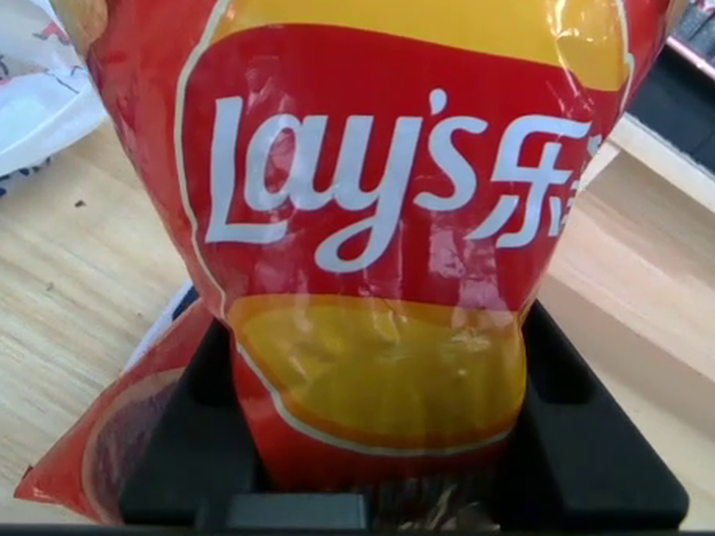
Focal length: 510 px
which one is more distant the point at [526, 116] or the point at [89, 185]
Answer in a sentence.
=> Given the point at [526, 116] and the point at [89, 185], the farther one from the lens is the point at [89, 185].
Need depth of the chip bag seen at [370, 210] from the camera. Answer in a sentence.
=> Along the camera's viewing axis, the chip bag seen at [370, 210] is 65 millimetres out.
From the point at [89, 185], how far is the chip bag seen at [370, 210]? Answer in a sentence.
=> distance from the point at [89, 185] to the chip bag seen at [370, 210] is roughly 235 millimetres
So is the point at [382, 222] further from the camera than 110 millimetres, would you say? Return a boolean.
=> false
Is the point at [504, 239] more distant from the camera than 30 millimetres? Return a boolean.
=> true
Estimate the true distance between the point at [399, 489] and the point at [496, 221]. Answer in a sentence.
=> A straight line from the point at [399, 489] to the point at [496, 221] would be 42 millimetres long.
